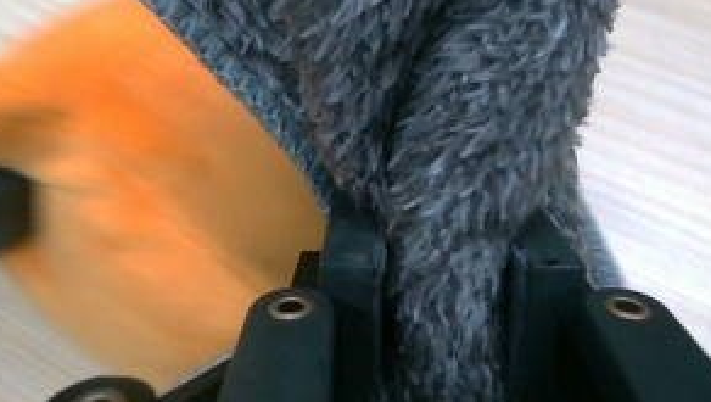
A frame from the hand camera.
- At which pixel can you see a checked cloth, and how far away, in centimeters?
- I'd need a view that shows the checked cloth, and this one doesn't.
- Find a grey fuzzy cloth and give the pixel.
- (x=451, y=81)
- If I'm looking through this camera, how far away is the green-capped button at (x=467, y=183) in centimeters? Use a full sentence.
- I'd need a view that shows the green-capped button, and this one doesn't.
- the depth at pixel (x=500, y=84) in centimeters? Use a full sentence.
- From the lens, pixel (x=500, y=84) is about 7.6 centimetres away.
